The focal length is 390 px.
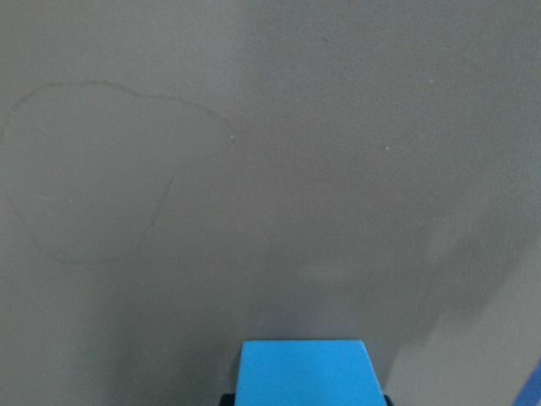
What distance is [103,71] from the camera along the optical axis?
0.448ft

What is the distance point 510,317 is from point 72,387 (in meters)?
0.189

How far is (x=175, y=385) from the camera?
0.169m

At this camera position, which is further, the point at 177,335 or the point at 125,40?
the point at 177,335

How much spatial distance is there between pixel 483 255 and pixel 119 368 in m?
0.157

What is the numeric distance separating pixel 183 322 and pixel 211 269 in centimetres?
2.7

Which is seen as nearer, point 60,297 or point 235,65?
point 235,65

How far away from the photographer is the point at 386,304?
15.9 cm

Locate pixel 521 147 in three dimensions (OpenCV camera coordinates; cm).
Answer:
(9.2, -2.0, 14.2)

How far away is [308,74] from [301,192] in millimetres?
42

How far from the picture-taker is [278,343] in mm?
160

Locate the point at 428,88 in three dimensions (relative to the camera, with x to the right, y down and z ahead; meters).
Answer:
(0.056, -0.040, 0.137)

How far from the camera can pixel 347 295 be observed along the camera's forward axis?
0.158 m

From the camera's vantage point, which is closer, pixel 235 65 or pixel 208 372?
pixel 235 65

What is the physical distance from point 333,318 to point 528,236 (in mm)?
83

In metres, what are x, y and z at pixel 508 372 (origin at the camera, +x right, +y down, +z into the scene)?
(0.102, 0.073, 0.166)

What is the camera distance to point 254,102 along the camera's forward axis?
0.139m

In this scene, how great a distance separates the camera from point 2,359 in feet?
0.547

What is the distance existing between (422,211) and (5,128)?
0.517ft

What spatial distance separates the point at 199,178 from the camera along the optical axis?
14.6cm

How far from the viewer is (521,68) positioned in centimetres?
13.5
